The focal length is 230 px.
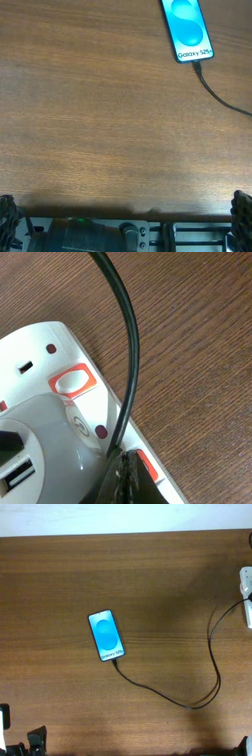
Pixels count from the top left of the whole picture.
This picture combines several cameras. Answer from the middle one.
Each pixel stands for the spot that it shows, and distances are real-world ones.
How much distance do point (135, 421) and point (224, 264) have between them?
118 mm

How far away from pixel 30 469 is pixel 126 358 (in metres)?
0.088

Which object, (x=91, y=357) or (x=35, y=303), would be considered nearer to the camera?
(x=91, y=357)

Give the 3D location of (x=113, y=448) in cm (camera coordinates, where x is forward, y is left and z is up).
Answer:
(10.0, 0.6, -3.1)

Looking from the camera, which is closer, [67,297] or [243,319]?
[243,319]

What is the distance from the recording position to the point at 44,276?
7.18 inches

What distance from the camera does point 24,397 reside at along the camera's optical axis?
12.1 cm

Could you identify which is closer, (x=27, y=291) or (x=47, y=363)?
(x=47, y=363)

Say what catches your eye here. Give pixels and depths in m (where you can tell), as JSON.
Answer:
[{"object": "red switch", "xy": [150, 466]}, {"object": "white adapter", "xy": [36, 455], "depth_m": 0.077}, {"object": "socket", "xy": [23, 363], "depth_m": 0.129}]

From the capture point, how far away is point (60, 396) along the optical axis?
9.4 centimetres

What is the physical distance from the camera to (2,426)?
82 millimetres

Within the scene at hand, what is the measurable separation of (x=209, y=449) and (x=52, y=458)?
0.082 metres

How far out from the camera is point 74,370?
122 mm

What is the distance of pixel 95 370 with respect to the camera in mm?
124

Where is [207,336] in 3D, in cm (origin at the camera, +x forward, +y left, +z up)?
(13.7, -4.9, 2.5)

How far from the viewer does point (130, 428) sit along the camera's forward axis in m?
0.113

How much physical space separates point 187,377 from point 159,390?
0.018 metres

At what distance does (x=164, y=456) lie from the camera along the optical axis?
0.123 m
